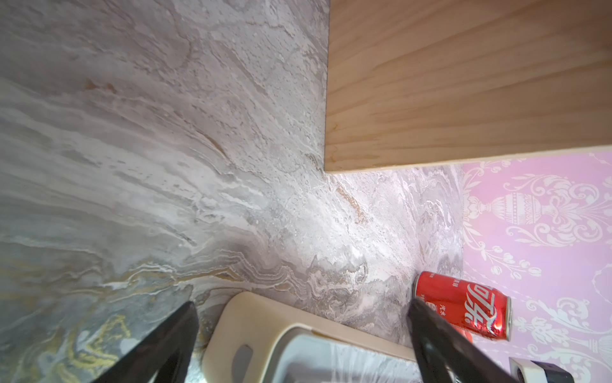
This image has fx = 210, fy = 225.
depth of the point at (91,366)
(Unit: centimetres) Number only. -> 10.1
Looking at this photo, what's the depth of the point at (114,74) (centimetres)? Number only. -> 10.9
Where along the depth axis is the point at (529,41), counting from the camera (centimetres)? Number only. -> 11.3
